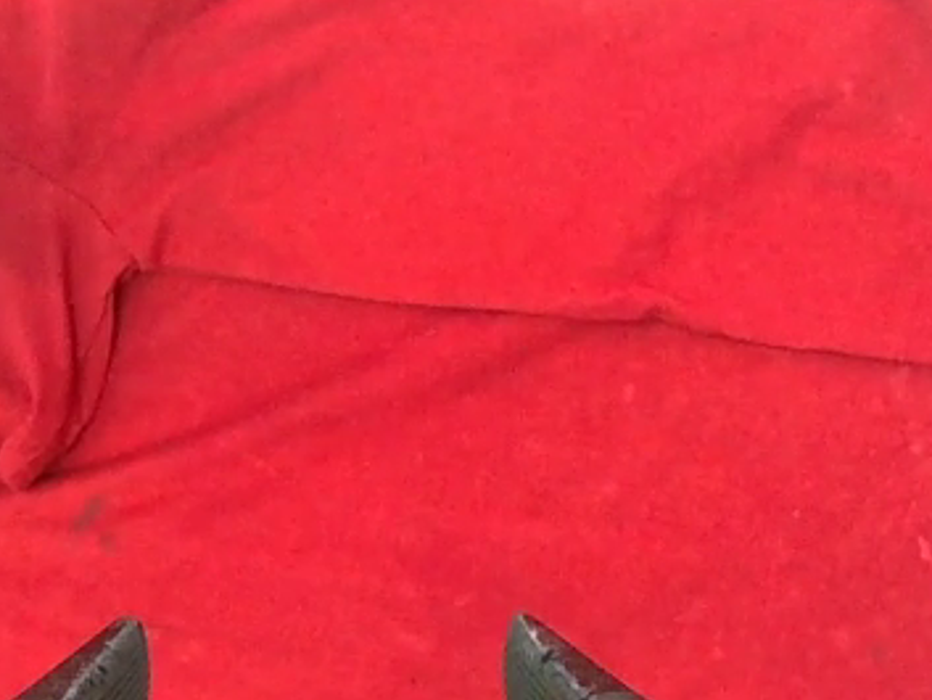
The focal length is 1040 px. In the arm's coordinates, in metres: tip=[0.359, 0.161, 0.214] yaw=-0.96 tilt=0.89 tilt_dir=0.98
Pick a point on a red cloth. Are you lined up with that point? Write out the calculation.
Red cloth: at (529, 315)
Spot straight below the gripper: (586, 509)
Error right in the picture ≈ -0.019 m
Error up in the picture ≈ 0.062 m
Picture right, in the arm's axes = (cos(yaw), sin(yaw)) = (cos(-0.96), sin(-0.96)) = (0.574, -0.819)
Picture up, in the arm's axes = (-sin(yaw), cos(yaw)) = (0.819, 0.574)
Move = error right × picture right + error up × picture up = -0.019 × (0.574, -0.819) + 0.062 × (0.819, 0.574) = (0.040, 0.051) m
Goal = tip + move = (0.359, 0.161) + (0.040, 0.051) = (0.399, 0.212) m
Length of the move = √(0.040² + 0.051²) = 0.065 m
Lined up (within 0.02 m)? 0.065 ≥ 0.02, so no
